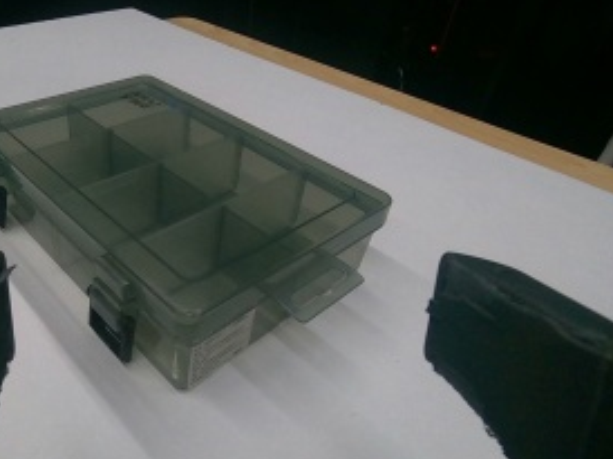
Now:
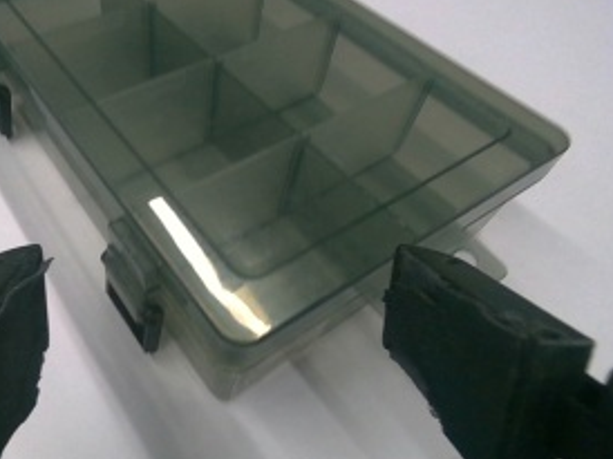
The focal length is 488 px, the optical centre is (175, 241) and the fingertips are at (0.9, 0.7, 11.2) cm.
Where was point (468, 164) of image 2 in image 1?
[325, 216]
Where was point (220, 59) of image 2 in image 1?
[161, 162]
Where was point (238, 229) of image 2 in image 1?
[184, 258]
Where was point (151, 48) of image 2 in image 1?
[110, 160]
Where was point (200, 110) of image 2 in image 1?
[151, 199]
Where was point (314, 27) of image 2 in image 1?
[225, 143]
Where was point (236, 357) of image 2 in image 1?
[189, 332]
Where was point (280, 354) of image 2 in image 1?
[221, 348]
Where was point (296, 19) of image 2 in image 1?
[212, 137]
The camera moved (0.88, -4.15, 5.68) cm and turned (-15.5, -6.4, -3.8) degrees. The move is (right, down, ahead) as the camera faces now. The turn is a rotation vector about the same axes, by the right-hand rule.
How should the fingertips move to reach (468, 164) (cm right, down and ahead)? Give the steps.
Match in image 1: (325, 216)
Lens distortion: small
Corrected for the turn = (325, 216) rotated by (15.5, 6.4, 3.8) degrees = (403, 87)
Disparity in y = 87 - 164 = -77 px
Pixels from centre = 87 - 241 = -154 px
Depth = (focal length * move down - pixels from centre * move ahead) / disparity = (488 * (-4.15) - (-154) * 5.68) / (-77) = (-2025.2 - (-874.72)) / (-77) = -1150.48 / (-77) = 14.9 cm
Right of the camera = (x - centre x) * depth / focal length = (468 - 175) * 14.9 / 488 = 8.9 cm
Down from the camera = (y - centre y) * depth / focal length = (164 - 241) * 14.9 / 488 = -2.4 cm
From the fingertips = (right, down, depth) - fingertips = (8.9, -2.4, 14.9) - (0.9, 0.7, 11.2) = (8.0, -3.1, 3.7) cm
Between the fingers? no
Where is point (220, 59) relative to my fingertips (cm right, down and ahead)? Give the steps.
Match in image 1: (161, 162)
Lens distortion: small
Corrected for the turn = (161, 162) rotated by (15.5, 6.4, 3.8) degrees = (228, 17)
Disparity in y = 17 - 59 = -42 px
Pixels from centre = 17 - 241 = -224 px
Depth = (focal length * move down - pixels from centre * move ahead) / disparity = (488 * (-4.15) - (-224) * 5.68) / (-42) = (-2025.2 - (-1272.32)) / (-42) = -752.88 / (-42) = 17.9 cm
Right of the camera = (x - centre x) * depth / focal length = (220 - 175) * 17.9 / 488 = 1.7 cm
Down from the camera = (y - centre y) * depth / focal length = (59 - 241) * 17.9 / 488 = -6.7 cm
From the fingertips = (right, down, depth) - fingertips = (1.7, -6.7, 17.9) - (0.9, 0.7, 11.2) = (0.8, -7.4, 6.7) cm
Between the fingers? no
